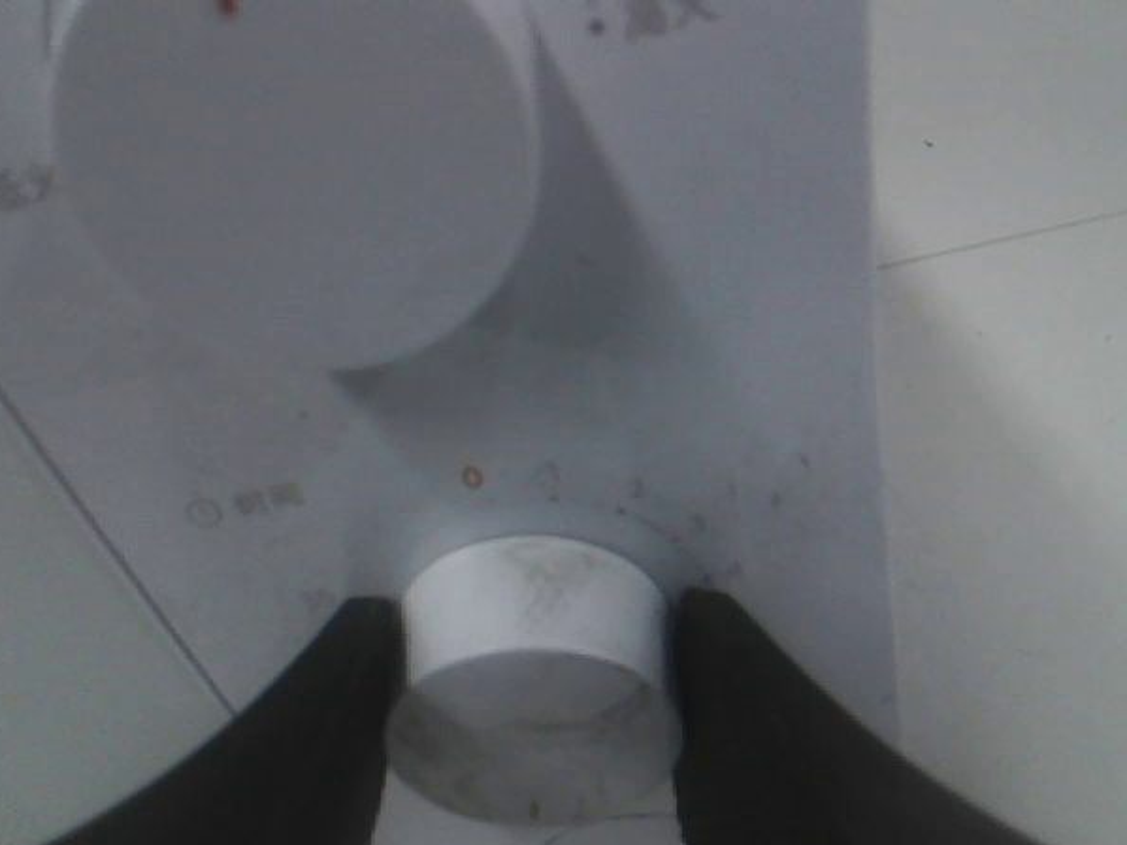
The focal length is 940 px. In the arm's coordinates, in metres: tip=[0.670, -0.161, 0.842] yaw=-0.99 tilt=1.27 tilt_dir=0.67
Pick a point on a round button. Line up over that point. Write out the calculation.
Round button: at (306, 174)
Where the gripper would land: (532, 660)
Error right in the picture ≈ 0.000 m
Error up in the picture ≈ -0.005 m, ignoring height (the point only appears above the landing spot because of the viewpoint)
Picture right, in the arm's axes = (cos(yaw), sin(yaw)) = (cos(-0.99), sin(-0.99)) = (0.549, -0.836)
Picture up, in the arm's axes = (-sin(yaw), cos(yaw)) = (0.836, 0.549)
Move = error right * picture right + error up * picture up = 0.000 * (0.549, -0.836) + (-0.005) * (0.836, 0.549) = (-0.004, -0.003) m
Goal = tip + move = (0.670, -0.161) + (-0.004, -0.003) = (0.666, -0.164) m
Length of the move = sqrt((-0.004)^2 + (-0.003)^2) = 0.005 m
Lined up before moving (within 0.02 m)? 0.005 < 0.02, so yes
